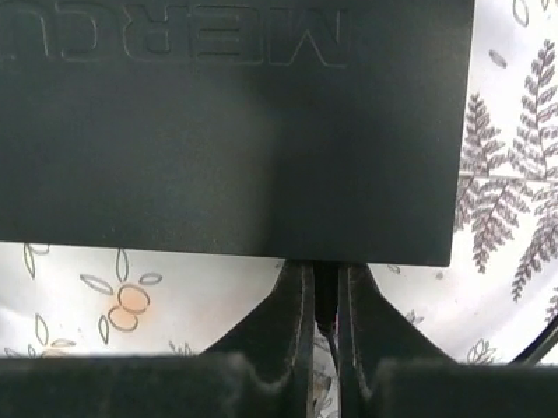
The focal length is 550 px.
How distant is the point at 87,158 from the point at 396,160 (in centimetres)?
6.8

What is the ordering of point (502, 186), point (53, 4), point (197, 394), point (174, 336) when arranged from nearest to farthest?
point (197, 394)
point (53, 4)
point (502, 186)
point (174, 336)

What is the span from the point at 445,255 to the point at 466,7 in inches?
2.06

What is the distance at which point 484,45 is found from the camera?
0.414ft

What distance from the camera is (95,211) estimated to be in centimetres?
13.0

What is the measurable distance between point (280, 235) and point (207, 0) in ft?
0.170

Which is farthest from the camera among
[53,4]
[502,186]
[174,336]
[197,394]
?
[174,336]

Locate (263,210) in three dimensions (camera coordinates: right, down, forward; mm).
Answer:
(-3, 0, 123)

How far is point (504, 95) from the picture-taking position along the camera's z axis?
12.9 cm

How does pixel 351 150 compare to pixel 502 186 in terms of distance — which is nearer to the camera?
pixel 351 150

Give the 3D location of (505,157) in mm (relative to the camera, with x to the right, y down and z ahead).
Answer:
(58, -13, 134)

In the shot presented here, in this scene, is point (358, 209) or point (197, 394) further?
point (358, 209)

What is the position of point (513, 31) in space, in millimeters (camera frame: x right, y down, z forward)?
(56, -42, 124)

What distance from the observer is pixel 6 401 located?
0.034 m

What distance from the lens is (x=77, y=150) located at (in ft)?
0.411

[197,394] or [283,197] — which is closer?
[197,394]

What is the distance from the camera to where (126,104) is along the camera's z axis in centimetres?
12.0

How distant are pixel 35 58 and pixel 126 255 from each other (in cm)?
6.3

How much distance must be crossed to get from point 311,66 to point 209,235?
0.147ft

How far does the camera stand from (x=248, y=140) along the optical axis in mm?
118

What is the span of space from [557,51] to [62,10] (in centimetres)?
11.0

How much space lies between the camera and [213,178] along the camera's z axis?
0.402ft

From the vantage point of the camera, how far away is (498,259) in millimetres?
144
